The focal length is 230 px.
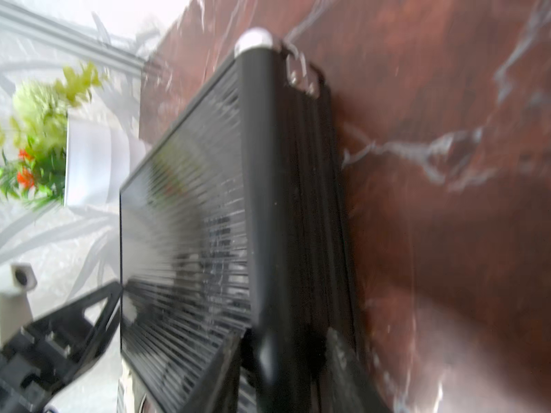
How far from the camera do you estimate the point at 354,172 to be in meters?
0.132

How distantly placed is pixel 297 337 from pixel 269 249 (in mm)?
31

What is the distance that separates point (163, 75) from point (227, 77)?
36.6 centimetres

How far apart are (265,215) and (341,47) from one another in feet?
0.377

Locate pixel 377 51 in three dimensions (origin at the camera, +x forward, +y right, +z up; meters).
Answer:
(0.124, 0.055, 0.078)

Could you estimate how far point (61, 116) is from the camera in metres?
0.330

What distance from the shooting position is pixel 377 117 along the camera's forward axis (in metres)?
0.123

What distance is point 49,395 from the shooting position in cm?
21.6

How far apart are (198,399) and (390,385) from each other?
0.100 m

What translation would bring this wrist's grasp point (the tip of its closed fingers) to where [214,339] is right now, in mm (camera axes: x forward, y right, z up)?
(21, -33, -10)

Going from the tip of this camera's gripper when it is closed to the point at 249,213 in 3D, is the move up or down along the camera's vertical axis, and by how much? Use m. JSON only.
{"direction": "up", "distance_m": 0.048}

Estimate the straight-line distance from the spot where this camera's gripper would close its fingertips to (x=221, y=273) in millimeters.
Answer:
40

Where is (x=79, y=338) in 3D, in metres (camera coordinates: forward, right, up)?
(0.247, -0.206, -0.129)

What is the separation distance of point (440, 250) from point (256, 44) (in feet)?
0.383

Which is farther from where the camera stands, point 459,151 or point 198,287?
point 198,287

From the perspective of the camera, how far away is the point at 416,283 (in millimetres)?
107

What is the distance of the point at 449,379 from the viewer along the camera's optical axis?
3.80 inches

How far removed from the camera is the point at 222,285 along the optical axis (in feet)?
0.367

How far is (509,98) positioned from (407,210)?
0.053 metres

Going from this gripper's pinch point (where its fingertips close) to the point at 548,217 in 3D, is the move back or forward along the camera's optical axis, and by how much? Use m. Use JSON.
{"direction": "back", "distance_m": 0.017}

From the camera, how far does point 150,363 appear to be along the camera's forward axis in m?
0.191

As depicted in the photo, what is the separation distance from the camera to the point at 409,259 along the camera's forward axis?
0.359ft

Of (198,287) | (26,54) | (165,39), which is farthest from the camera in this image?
(26,54)

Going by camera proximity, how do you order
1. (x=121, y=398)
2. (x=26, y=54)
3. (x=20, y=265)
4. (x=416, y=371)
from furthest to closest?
1. (x=121, y=398)
2. (x=26, y=54)
3. (x=20, y=265)
4. (x=416, y=371)

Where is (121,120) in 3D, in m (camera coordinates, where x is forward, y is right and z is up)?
(0.550, -0.359, 0.185)

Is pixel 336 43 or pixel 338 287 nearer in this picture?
pixel 338 287
